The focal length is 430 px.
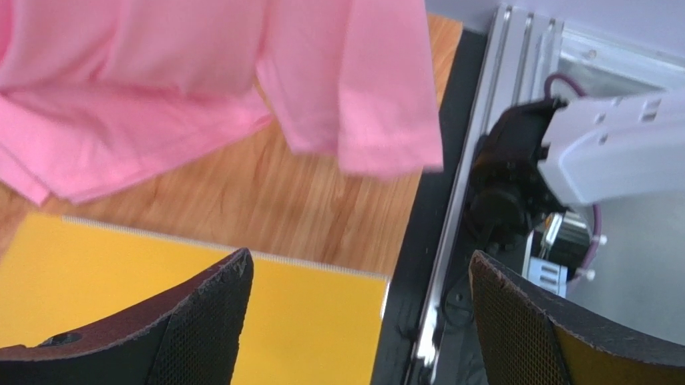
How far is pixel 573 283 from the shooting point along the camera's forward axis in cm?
41.5

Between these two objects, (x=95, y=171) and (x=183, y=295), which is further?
(x=95, y=171)

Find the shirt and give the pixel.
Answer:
(180, 53)

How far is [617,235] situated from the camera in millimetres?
440

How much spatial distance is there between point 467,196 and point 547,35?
10.78 inches

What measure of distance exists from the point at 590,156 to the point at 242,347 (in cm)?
25.5

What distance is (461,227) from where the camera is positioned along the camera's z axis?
0.431 meters

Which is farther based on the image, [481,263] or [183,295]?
[481,263]

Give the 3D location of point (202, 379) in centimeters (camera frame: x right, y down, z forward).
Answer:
(-3.3, 4.5, 10.4)

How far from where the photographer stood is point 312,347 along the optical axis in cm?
27.0

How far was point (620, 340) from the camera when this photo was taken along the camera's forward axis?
7.4cm

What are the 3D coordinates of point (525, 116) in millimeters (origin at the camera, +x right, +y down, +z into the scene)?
(141, -59, 329)

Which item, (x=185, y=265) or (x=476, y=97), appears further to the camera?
(x=476, y=97)

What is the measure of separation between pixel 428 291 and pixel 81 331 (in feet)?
1.195

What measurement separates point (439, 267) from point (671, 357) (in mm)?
364

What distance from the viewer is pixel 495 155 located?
0.325 meters

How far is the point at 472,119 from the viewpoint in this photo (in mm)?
501

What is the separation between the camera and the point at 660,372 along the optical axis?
52 millimetres
